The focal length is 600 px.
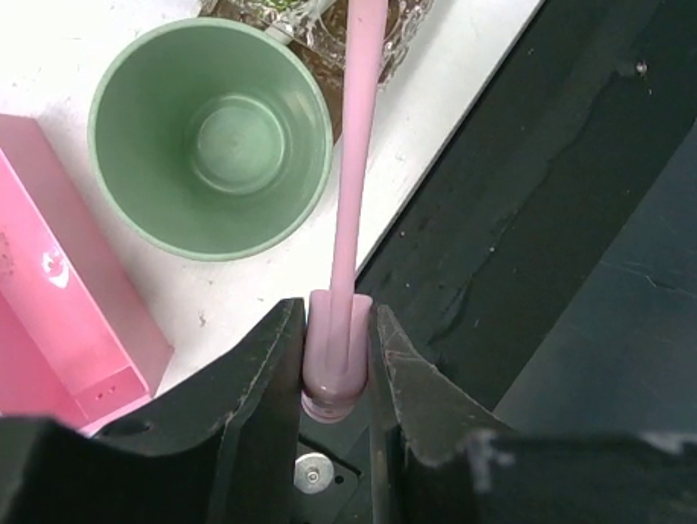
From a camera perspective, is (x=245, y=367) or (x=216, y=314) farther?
(x=216, y=314)

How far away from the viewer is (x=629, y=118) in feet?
1.296

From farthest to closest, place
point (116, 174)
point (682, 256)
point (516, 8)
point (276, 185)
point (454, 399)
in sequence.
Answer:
point (682, 256) → point (516, 8) → point (276, 185) → point (116, 174) → point (454, 399)

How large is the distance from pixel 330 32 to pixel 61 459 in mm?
252

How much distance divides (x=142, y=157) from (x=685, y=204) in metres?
0.359

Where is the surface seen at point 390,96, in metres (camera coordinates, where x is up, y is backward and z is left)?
(0.104, -0.375, -0.026)

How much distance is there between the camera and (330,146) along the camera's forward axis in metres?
0.217

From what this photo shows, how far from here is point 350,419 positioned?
41.1cm

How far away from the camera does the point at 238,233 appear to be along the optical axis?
0.254 m

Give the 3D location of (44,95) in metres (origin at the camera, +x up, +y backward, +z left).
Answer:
(0.098, -0.348, 0.178)

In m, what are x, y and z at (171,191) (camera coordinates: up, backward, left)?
(0.033, -0.281, 0.083)

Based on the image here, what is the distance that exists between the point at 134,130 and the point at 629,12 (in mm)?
322

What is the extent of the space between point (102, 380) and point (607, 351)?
344mm

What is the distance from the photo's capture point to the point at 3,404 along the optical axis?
309 mm

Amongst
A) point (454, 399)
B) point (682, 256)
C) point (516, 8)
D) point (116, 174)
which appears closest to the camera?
point (454, 399)

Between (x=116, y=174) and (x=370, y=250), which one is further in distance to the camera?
(x=370, y=250)

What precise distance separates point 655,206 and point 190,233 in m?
0.323

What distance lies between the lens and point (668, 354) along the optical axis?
1.419ft

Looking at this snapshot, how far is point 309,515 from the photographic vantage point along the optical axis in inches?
16.22

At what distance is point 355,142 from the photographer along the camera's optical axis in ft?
0.561

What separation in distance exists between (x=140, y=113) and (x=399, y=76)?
179 mm

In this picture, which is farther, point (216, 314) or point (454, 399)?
point (216, 314)

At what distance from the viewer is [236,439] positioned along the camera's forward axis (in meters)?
0.068
